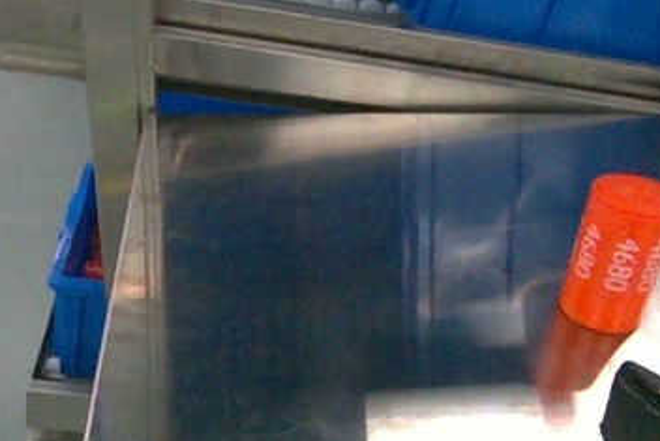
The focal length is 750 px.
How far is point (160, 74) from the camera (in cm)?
73.3
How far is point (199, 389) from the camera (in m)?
0.404
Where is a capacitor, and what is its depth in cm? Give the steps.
Position in the image: (617, 252)
Opposite edges: (592, 331), (644, 176)
Size in the image = sqrt((644 - 592)**2 + (331 - 176)**2) = 163 px
True size ~ 9.5 cm
Distance from the camera = focal length * true size / size in the image = 750 * 9.5 / 163 = 43.7 cm
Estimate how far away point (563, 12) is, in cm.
79.7
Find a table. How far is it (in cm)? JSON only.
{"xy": [244, 303], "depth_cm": 47.4}
